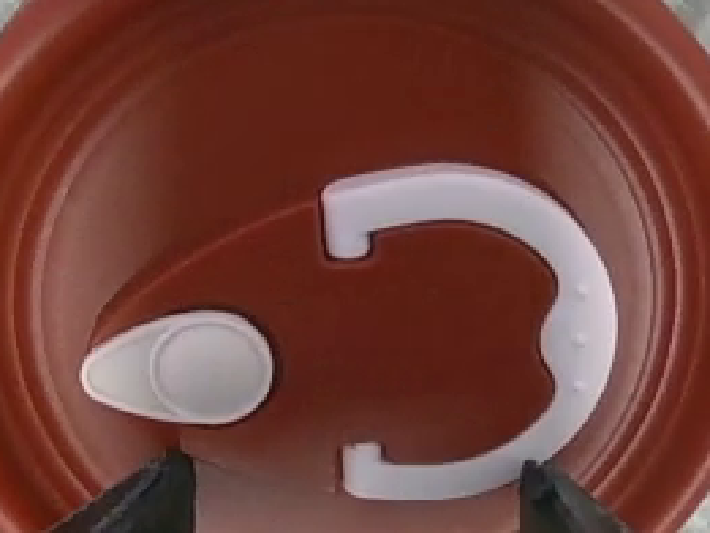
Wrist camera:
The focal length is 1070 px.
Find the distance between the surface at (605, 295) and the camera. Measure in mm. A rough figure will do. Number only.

137

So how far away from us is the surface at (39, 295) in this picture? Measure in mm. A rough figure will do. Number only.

134

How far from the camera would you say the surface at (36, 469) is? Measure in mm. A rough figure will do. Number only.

142

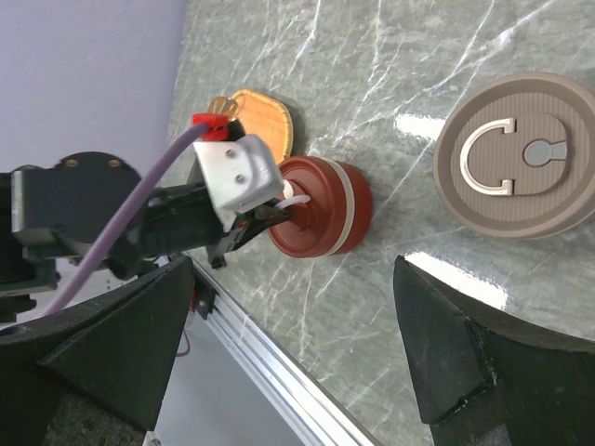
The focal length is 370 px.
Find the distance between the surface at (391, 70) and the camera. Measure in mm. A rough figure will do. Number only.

404

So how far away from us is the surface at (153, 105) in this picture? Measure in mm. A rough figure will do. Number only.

873

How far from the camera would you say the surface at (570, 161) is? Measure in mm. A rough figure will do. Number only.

232

